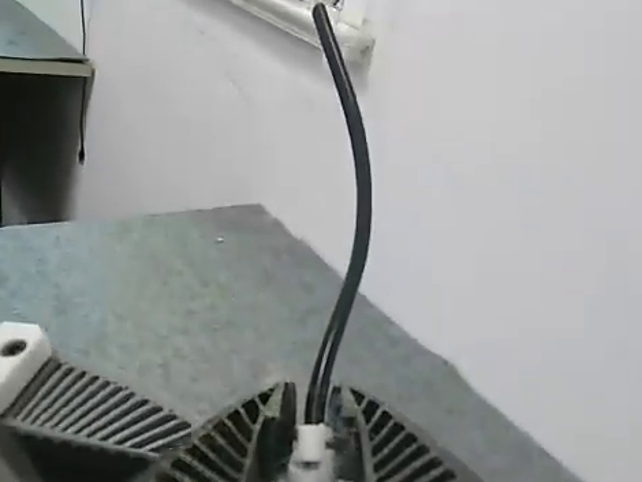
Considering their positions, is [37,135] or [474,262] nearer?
[474,262]

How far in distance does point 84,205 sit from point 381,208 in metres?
0.874

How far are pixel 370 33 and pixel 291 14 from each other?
0.337ft

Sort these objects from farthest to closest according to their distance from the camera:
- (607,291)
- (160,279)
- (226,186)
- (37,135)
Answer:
1. (37,135)
2. (226,186)
3. (160,279)
4. (607,291)

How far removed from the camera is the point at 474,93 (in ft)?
1.926

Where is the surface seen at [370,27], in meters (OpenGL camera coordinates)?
(0.055, 0.231, -0.682)

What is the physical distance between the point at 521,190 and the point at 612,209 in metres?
0.087

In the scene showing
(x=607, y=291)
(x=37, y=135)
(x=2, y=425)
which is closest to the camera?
(x=2, y=425)

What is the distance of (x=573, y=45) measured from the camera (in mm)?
509

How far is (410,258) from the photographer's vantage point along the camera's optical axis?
671 millimetres

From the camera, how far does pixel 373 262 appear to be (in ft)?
2.348

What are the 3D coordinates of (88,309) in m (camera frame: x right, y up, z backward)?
(-0.217, -0.064, -0.588)

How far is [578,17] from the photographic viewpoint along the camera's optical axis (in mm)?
503

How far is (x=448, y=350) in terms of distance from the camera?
2.117 feet

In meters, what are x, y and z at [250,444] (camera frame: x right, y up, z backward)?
(-0.011, -0.033, -0.100)

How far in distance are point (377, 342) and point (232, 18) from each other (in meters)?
0.497

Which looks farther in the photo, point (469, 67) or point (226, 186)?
point (226, 186)

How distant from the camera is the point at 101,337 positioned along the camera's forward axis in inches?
21.95

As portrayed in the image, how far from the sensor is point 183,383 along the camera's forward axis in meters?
0.531

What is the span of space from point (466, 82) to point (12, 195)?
1499 millimetres

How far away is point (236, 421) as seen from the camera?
106 millimetres

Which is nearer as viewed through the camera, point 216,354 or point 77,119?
point 216,354

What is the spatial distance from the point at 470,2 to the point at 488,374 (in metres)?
0.359
